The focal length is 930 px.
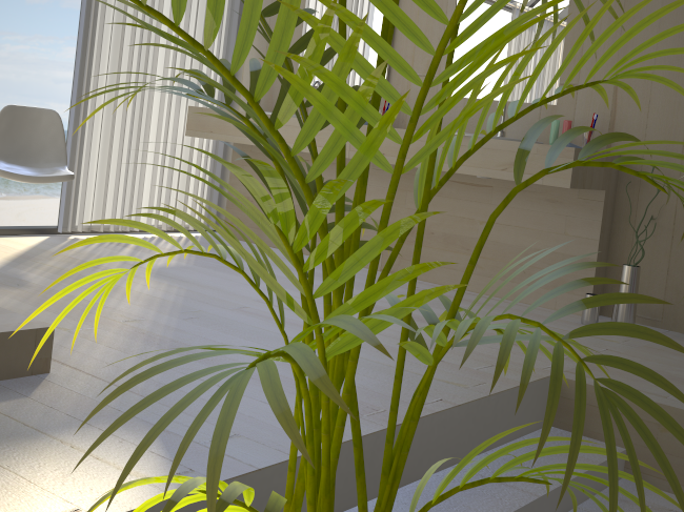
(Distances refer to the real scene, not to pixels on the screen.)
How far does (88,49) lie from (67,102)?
10.8 metres

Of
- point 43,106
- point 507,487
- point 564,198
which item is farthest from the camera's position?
point 43,106

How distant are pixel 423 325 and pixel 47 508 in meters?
2.19

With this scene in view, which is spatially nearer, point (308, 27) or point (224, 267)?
point (224, 267)

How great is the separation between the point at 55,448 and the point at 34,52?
45.6ft

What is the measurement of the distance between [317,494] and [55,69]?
14966mm

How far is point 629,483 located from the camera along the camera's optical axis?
2.97 m

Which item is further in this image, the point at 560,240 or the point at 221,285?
the point at 560,240

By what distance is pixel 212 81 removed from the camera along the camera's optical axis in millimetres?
953

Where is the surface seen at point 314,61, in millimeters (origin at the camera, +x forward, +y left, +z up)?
(829, 25, 175)

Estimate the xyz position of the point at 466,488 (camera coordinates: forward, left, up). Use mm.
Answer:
(1050, -138, -254)

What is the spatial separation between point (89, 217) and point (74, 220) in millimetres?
83

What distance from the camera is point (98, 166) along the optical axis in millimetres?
5112

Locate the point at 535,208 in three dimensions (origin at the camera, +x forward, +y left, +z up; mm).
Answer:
(4484, -936, 229)

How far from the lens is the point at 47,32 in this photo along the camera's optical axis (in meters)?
14.8

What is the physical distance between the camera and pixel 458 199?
475 cm

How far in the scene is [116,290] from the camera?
12.2 ft

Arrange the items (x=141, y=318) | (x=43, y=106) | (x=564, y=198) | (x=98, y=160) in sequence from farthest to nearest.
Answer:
(x=43, y=106) → (x=98, y=160) → (x=564, y=198) → (x=141, y=318)

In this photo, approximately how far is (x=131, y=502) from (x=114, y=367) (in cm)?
92

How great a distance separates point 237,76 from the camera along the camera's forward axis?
5.73m

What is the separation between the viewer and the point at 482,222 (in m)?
4.67

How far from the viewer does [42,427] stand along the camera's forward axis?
6.95 ft

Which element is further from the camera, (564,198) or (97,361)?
(564,198)
